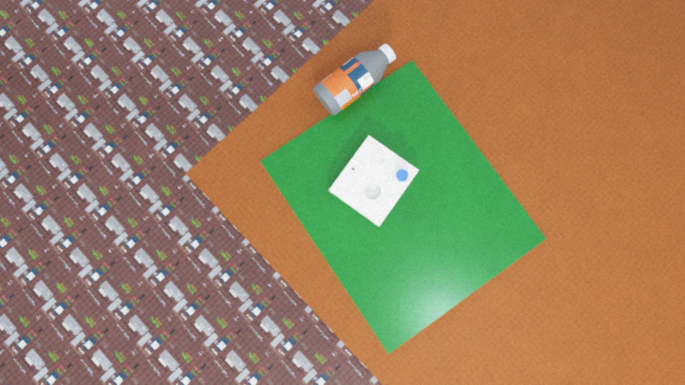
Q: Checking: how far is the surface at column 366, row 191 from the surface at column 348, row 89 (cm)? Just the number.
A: 16.2
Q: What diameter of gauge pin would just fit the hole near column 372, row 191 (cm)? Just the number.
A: 2.6
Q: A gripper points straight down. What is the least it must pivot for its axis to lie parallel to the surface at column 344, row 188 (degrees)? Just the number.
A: 90
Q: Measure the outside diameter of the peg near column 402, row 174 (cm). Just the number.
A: 1.9
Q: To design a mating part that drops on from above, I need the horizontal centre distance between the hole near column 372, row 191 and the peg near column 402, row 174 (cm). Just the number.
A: 5.2
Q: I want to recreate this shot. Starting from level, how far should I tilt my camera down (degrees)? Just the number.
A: 83
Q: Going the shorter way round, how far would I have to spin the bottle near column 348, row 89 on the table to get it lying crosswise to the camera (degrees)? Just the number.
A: 38
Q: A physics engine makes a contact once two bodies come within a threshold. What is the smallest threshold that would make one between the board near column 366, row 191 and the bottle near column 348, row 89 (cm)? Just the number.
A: 5.9
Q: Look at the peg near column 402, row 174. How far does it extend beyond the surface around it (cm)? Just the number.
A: 1.5
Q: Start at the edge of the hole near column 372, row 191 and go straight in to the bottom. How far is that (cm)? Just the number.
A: 1.0
